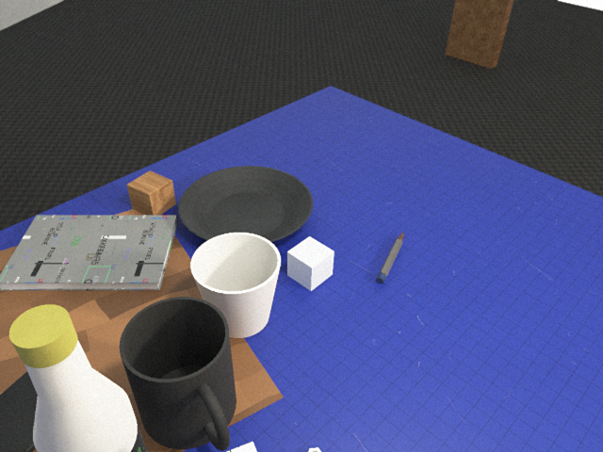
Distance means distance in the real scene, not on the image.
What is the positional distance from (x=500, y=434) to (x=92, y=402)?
1.193 ft

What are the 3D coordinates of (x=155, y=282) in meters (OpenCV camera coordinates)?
(-0.170, 0.065, 0.609)

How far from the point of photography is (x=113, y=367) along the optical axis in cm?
53.1

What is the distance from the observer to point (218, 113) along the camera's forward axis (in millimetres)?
2620

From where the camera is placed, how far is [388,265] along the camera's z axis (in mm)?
642

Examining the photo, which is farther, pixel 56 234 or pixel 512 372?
pixel 56 234

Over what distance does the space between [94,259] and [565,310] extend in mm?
561

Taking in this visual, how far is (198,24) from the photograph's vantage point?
3641 mm

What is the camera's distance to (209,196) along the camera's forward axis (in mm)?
748

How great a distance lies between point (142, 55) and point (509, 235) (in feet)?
9.790

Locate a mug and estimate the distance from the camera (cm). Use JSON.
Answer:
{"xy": [175, 353], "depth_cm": 51.2}

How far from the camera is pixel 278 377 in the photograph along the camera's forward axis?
1.727 feet

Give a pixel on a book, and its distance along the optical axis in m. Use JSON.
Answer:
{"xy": [91, 253], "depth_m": 0.644}

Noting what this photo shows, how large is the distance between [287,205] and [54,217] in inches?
12.39

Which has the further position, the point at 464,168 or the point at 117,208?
the point at 464,168

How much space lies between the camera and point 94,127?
2.487m

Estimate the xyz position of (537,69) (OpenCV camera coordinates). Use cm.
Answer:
(141.5, -94.1, 313.2)

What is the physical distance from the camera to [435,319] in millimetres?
589

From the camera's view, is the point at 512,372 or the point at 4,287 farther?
the point at 4,287
